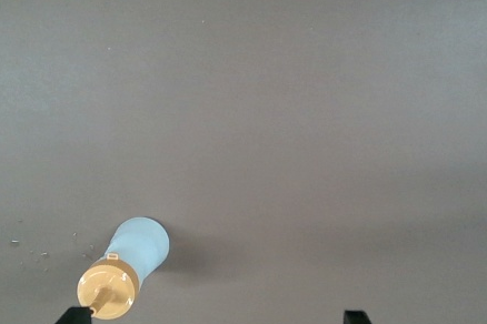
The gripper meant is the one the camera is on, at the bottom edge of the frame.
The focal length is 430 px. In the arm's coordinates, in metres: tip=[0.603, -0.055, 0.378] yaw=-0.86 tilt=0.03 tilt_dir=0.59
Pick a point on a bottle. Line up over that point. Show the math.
Bottle: at (109, 286)
Where the gripper would land: (237, 184)
Gap right in the picture ~ -0.113 m
Gap up in the picture ~ -0.070 m
Picture right, in the arm's axes = (cos(yaw), sin(yaw)) = (cos(-0.86), sin(-0.86)) = (0.652, -0.758)
Picture up, in the arm's axes = (-sin(yaw), cos(yaw)) = (0.758, 0.652)
Move = gap right * picture right + gap up * picture up = -0.113 * (0.652, -0.758) + (-0.070) * (0.758, 0.652) = (-0.127, 0.040) m
Target = tip + move = (0.603, -0.055) + (-0.127, 0.040) = (0.476, -0.015) m
Length of the move = sqrt((-0.127)**2 + 0.040**2) = 0.133 m
Lined up already (within 0.02 m)? 0.133 >= 0.02, so no
